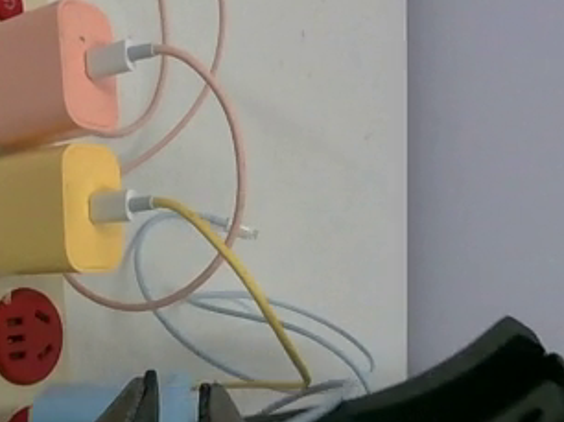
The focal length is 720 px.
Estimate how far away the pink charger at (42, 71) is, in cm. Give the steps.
True size ~ 4.3 cm
Edges: (37, 8), (49, 142)
Size in pixels = sqrt((49 - 37)**2 + (142 - 8)**2) = 135 px
Depth = focal length * true size / size in pixels = 720 * 4.3 / 135 = 22.9 cm
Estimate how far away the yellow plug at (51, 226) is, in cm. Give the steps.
True size ~ 4.0 cm
Edges: (48, 148), (53, 272)
Size in pixels = sqrt((53 - 48)**2 + (272 - 148)**2) = 124 px
Depth = focal length * true size / size in pixels = 720 * 4.0 / 124 = 23.2 cm
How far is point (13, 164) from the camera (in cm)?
24.2
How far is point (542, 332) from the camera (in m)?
0.770
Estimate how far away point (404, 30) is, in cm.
78.4
